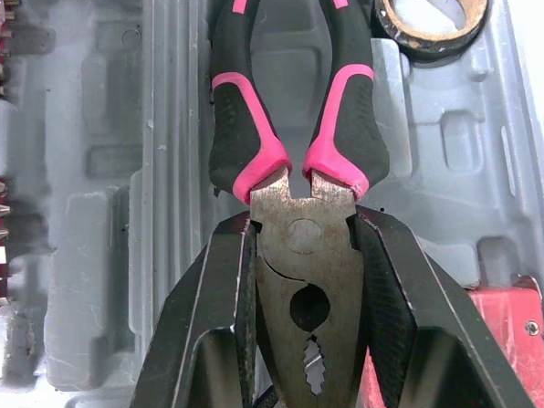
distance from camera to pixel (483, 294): 11.3 centimeters
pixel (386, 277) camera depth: 6.7 centimeters
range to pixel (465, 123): 12.8 centimeters
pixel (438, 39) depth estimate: 12.8 centimeters
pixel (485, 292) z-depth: 11.4 centimeters
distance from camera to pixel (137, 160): 12.6 centimeters
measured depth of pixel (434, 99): 13.0 centimeters
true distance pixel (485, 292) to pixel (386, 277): 6.7 centimeters
